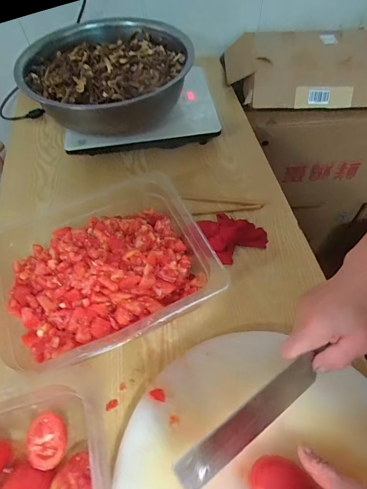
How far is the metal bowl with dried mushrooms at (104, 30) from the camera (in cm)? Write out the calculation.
Edges: (14, 64), (193, 64)
True size ≈ 39.7 cm
Size in the image = 193 - 14 = 179 px
Focal length ≈ 320 px
Depth = focal length * true size / size in the image = 320 * 39.7 / 179 = 71.0 cm
